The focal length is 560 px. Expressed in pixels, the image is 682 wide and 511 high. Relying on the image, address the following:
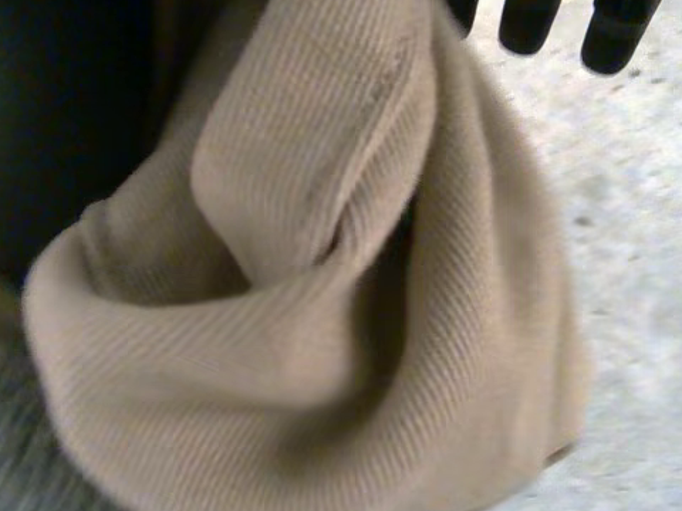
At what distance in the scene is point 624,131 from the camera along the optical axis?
1.609 feet

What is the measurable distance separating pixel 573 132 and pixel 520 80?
0.222ft

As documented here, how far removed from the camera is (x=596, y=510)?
477mm

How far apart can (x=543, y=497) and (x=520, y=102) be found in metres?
0.35

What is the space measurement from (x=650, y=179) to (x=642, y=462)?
244mm

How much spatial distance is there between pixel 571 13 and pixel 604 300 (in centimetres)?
26.4

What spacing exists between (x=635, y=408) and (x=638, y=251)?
0.14m

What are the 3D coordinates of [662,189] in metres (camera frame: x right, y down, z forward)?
(0.283, -0.058, 0.483)

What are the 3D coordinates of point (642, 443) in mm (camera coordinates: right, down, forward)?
(258, 161, 474)

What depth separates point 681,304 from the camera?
0.48 m

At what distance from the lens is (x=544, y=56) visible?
504 mm

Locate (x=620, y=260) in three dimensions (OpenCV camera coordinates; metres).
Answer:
(0.245, 0.004, 0.485)

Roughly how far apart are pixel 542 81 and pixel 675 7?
0.14 meters

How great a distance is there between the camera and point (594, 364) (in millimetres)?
483

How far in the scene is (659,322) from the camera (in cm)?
47.8

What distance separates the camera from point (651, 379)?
476mm

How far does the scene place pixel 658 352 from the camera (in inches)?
18.76

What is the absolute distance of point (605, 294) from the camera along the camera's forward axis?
48.5cm
